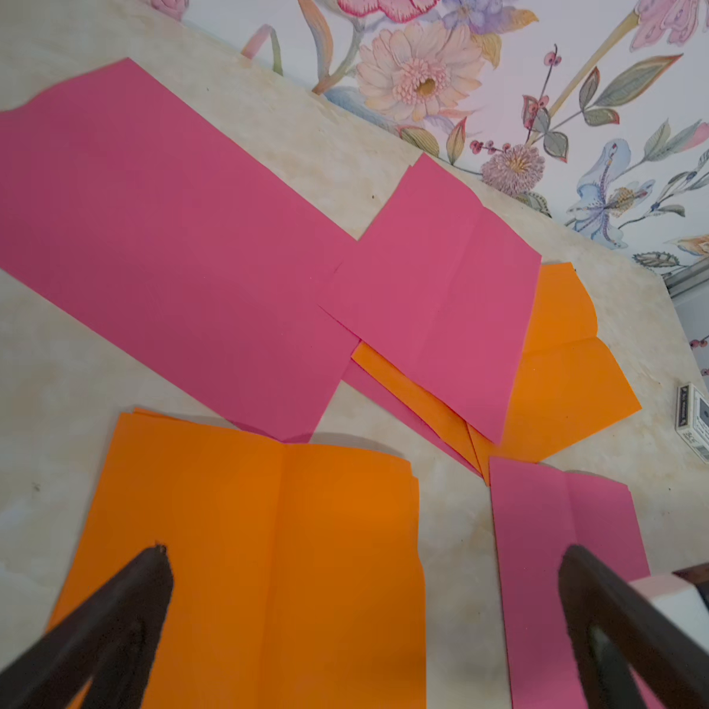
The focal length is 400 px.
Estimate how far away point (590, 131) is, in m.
0.51
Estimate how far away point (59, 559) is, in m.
0.20
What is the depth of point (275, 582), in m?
0.24
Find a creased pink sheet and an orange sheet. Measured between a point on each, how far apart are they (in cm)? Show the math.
Creased pink sheet: pixel (93, 188), depth ≈ 28.5 cm
Orange sheet: pixel (286, 527), depth ≈ 25.1 cm
Gap in the image plane ≈ 25.9 cm
Depth gap = 28.5 − 25.1 = 3.4 cm
Distance = √(gap in the image plane² + depth gap²) = √(25.9² + 3.4²) = 26.1 cm
